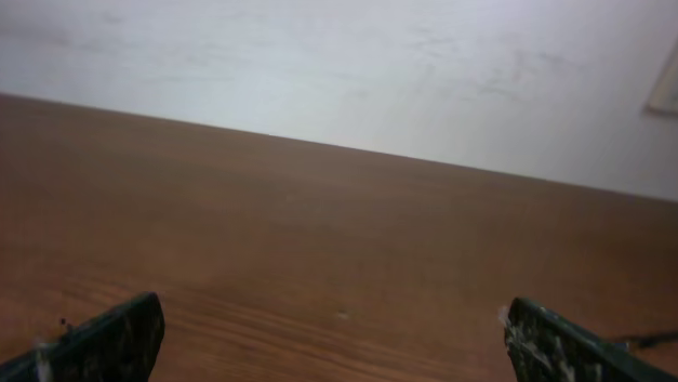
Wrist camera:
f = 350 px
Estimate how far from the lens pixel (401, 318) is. Around 31.2 centimetres.
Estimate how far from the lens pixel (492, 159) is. Around 59.3 centimetres.
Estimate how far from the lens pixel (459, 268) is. Around 37.7 centimetres.
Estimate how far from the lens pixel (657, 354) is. Around 30.4 centimetres.
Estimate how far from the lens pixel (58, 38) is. Around 64.0 centimetres.
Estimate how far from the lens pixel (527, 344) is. Around 8.5 centimetres.
